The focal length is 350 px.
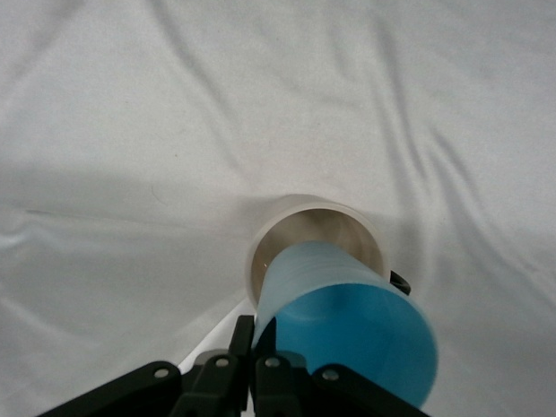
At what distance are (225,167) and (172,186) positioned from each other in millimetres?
48

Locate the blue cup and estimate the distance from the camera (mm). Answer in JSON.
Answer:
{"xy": [347, 332], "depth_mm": 199}

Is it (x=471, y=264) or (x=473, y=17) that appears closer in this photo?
(x=473, y=17)

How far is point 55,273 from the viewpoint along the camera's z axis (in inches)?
11.78

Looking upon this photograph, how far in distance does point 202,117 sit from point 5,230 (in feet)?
0.632

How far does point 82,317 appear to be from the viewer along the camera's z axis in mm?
306

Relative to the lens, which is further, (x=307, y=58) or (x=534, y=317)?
(x=534, y=317)

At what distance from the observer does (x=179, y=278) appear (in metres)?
0.306

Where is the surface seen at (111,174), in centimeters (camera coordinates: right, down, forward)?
(-13.9, -2.8, 29.0)

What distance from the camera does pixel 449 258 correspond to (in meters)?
0.315

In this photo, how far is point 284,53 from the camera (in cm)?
28.4

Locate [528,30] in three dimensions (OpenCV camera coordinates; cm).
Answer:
(20.9, -14.9, 29.1)

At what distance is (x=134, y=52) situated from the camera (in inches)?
10.95

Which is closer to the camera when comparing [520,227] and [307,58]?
[307,58]

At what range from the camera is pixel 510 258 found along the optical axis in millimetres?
317

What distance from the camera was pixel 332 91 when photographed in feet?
0.953

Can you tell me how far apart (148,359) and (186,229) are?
0.128 m

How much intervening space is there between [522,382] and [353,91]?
12.76 inches
